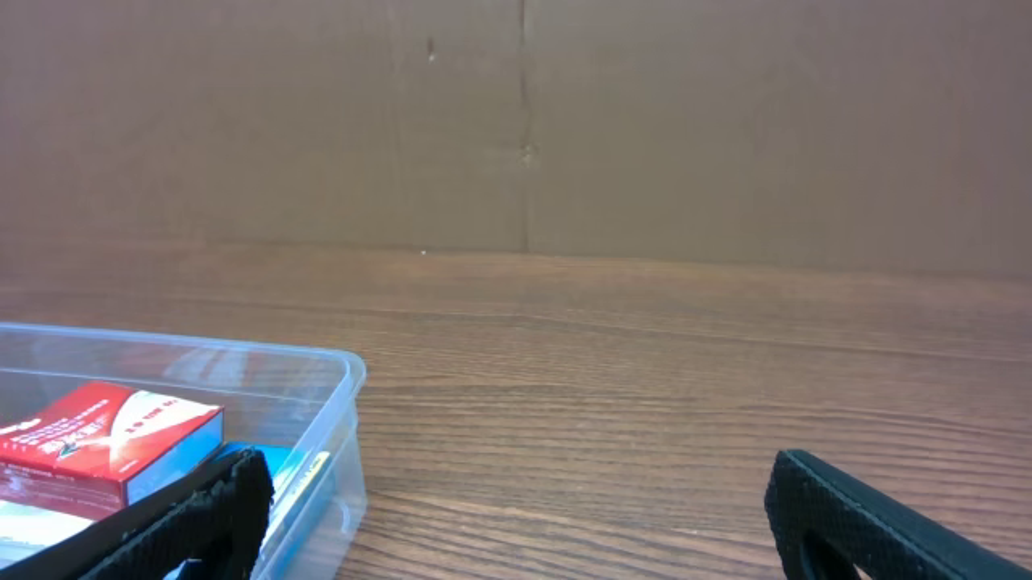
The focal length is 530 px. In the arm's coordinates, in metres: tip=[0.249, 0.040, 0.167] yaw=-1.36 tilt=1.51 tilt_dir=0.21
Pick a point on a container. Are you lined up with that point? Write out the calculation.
Container: at (284, 387)
Going straight down, the gripper lands: below the image
Offset right in the image ≈ -0.130 m
Offset up in the image ≈ 0.164 m
Image right, in the arm's axes = (cos(yaw), sin(yaw)) = (cos(-1.36), sin(-1.36)) = (0.209, -0.978)
Image up, in the arm's axes = (-sin(yaw), cos(yaw)) = (0.978, 0.209)
Move = offset right * image right + offset up * image up = -0.130 * (0.209, -0.978) + 0.164 * (0.978, 0.209) = (0.133, 0.161) m
Goal = tip + move = (0.249, 0.040) + (0.133, 0.161) = (0.382, 0.201) m
Length of the move = sqrt(0.133^2 + 0.161^2) = 0.209 m
Lined up (within 0.02 m)? 0.209 >= 0.02, so no
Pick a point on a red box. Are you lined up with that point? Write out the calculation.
Red box: at (120, 437)
Going straight down, the gripper lands: below the image
Offset right in the image ≈ -0.200 m
Offset up in the image ≈ 0.129 m
Image right, in the arm's axes = (cos(yaw), sin(yaw)) = (cos(-1.36), sin(-1.36)) = (0.209, -0.978)
Image up, in the arm's axes = (-sin(yaw), cos(yaw)) = (0.978, 0.209)
Move = offset right * image right + offset up * image up = -0.200 * (0.209, -0.978) + 0.129 * (0.978, 0.209) = (0.084, 0.223) m
Goal = tip + move = (0.249, 0.040) + (0.084, 0.223) = (0.333, 0.263) m
Length of the move = sqrt(0.084^2 + 0.223^2) = 0.238 m
Lined up (within 0.02 m)? 0.238 >= 0.02, so no
